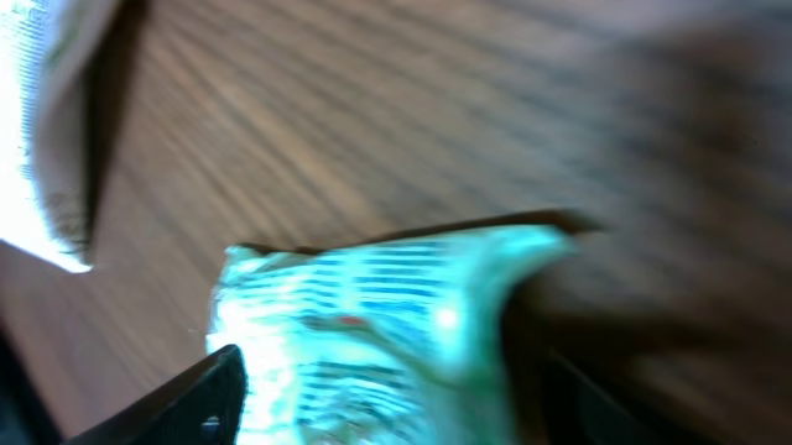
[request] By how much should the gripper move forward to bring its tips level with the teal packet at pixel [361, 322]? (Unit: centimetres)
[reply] 1.0 centimetres.
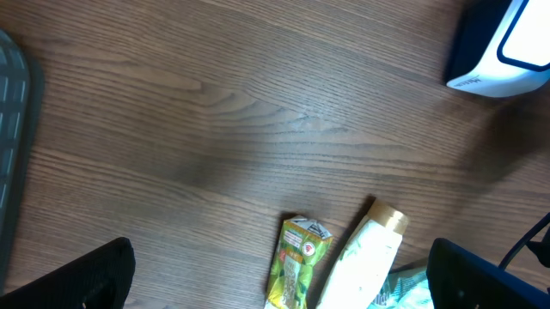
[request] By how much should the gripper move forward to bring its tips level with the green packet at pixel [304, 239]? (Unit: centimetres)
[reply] 16.8 centimetres.
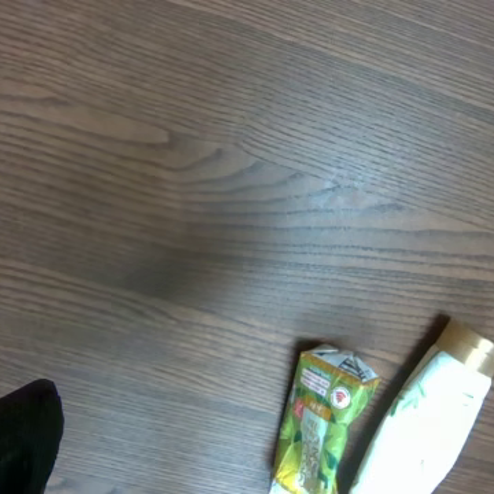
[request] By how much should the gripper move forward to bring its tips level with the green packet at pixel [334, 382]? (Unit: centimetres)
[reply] 17.1 centimetres.
